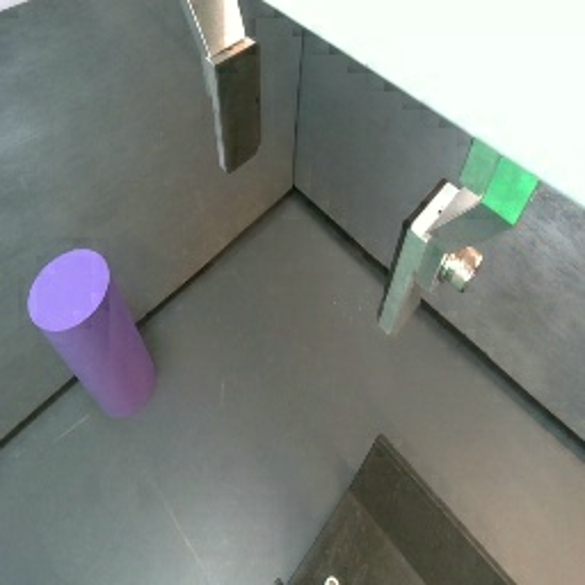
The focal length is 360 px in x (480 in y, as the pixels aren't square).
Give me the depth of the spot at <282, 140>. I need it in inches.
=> About 15.5 inches.
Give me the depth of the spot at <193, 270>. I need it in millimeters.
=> About 353 millimeters.
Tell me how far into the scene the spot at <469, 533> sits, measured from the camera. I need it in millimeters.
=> About 221 millimeters.
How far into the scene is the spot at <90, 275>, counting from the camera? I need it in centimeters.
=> About 23.3 centimeters.
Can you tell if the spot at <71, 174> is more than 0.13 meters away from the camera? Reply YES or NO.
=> YES.
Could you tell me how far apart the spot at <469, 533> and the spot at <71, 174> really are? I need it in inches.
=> About 14.0 inches.
